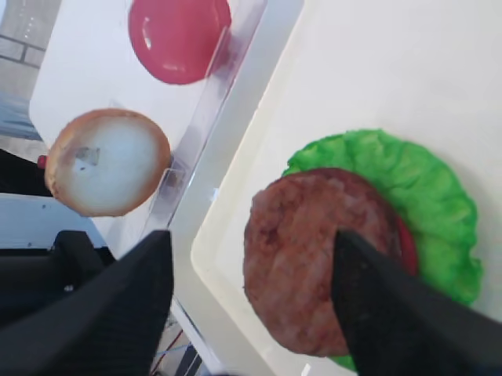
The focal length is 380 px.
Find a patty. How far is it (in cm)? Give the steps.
Location: (299, 215)
Endpoints: (270, 333), (354, 175)
Apparent size = sqrt((354 - 270)^2 + (333 - 175)^2) = 179 px
Actual size ≈ 8.7 cm
Depth = focal length * actual size / apparent size = 380 * 8.7 / 179 = 18.5 cm
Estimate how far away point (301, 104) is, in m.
0.255
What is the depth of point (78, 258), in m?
0.441
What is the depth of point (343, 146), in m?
0.204
